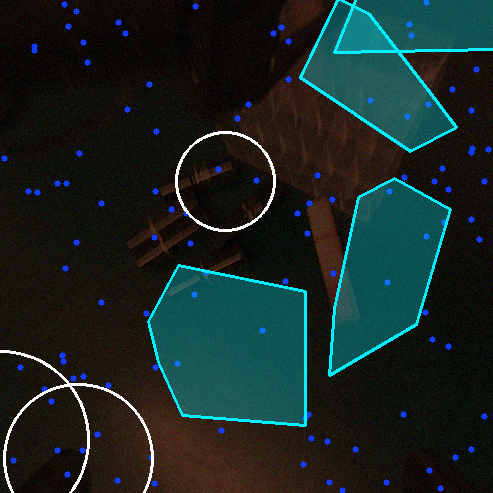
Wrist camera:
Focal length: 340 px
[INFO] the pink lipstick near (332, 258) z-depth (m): 0.269
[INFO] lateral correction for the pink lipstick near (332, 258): right
